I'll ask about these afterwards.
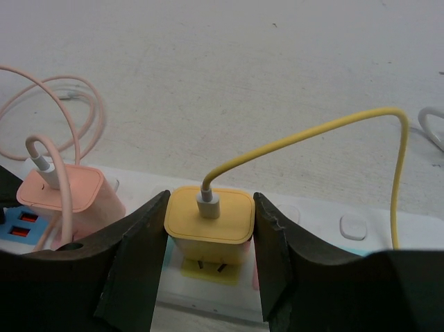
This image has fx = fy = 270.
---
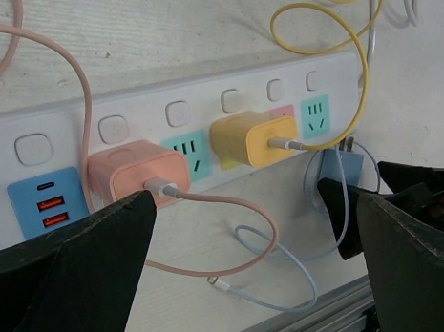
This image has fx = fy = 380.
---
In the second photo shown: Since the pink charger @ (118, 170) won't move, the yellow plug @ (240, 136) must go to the left in the image to meet it.
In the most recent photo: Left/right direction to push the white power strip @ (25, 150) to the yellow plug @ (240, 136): right.
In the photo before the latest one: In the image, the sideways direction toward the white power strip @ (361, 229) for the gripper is right.
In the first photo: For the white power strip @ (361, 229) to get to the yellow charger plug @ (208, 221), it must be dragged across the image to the left.
